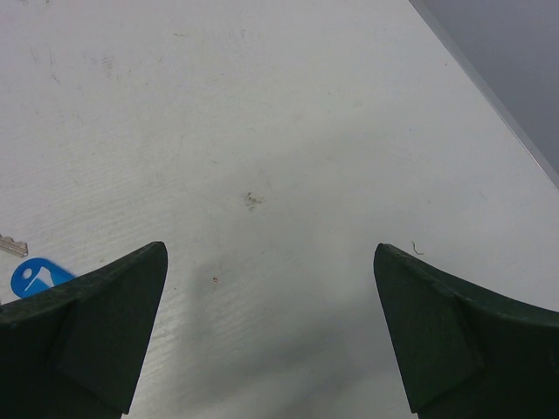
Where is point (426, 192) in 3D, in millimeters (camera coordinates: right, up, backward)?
(95, 10, -219)

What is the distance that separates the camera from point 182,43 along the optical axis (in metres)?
0.251

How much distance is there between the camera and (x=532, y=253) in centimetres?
20.9

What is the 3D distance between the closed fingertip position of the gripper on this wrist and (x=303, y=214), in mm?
64

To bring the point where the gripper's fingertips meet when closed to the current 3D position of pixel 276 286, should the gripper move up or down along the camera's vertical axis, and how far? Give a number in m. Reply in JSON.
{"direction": "down", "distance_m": 0.025}

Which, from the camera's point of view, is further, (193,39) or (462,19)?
(462,19)

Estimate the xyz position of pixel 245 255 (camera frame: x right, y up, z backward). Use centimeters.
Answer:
(-1.8, -2.7, -19.8)

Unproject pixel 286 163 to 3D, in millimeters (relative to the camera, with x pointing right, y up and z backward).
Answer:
(6, 28, -220)

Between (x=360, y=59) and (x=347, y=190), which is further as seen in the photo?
(x=360, y=59)

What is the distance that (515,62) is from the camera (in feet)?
0.826

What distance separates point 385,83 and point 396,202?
3.65 inches

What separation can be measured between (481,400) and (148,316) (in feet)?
0.350

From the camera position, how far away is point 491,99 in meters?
0.255

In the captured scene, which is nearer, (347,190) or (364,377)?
(364,377)

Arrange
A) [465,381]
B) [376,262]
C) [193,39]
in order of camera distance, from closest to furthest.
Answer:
[465,381], [376,262], [193,39]

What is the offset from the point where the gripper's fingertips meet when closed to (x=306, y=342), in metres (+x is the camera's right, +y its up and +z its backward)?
(0.018, -0.053, -0.034)

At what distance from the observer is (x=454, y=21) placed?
0.277 m

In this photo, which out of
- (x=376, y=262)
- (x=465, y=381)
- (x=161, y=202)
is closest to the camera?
(x=465, y=381)

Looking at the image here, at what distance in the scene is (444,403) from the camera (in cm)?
9.0

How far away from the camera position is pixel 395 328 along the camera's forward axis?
0.125 metres

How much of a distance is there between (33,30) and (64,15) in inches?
0.97

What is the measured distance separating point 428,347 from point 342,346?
92mm

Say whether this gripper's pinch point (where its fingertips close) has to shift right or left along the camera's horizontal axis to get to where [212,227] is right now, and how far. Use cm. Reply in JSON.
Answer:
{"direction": "left", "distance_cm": 3.5}

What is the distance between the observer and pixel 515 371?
63mm

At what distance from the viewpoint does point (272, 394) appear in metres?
0.174

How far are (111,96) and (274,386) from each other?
0.208 meters

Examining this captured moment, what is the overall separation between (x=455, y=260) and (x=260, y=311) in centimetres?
11.9
